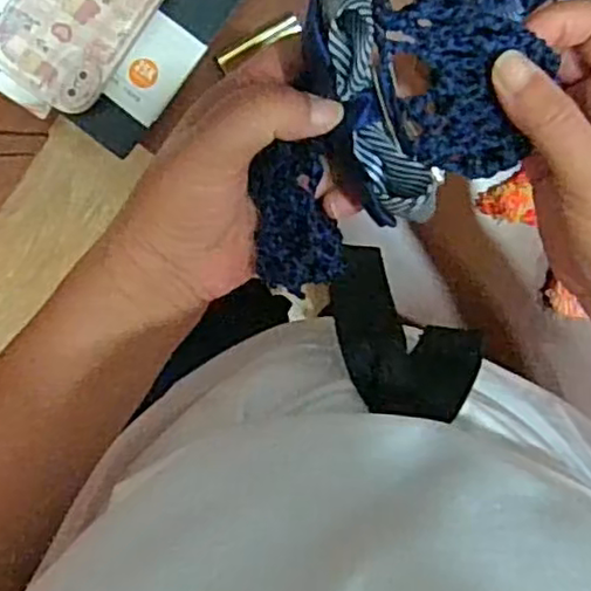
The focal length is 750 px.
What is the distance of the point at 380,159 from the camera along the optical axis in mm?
297

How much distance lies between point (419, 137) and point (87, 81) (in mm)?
274

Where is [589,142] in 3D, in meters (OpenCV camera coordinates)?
(0.111, -0.059, 0.279)

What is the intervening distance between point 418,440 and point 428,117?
0.413ft

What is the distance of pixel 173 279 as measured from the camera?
31.9cm

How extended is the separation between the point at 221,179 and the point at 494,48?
11.8 centimetres

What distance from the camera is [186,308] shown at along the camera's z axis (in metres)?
0.329

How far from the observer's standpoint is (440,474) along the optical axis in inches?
9.83

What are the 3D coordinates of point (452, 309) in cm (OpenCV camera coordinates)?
(11.2, 0.7, 54.7)

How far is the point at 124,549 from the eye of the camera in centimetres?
25.1

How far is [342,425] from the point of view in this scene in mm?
282

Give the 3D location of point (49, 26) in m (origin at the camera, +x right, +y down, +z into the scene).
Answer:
(-0.163, -0.179, 0.473)

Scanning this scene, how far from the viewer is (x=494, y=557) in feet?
0.708

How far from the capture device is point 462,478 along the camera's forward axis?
246 mm

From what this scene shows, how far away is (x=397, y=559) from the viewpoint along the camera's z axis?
0.715 feet
